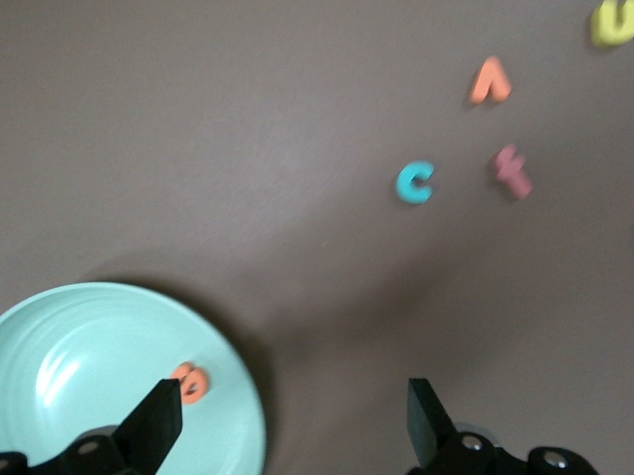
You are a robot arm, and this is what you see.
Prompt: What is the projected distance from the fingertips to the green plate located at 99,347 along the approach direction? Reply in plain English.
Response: Looks like 91 mm.

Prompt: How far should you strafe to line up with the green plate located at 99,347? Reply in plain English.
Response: Best guess: 139 mm left.

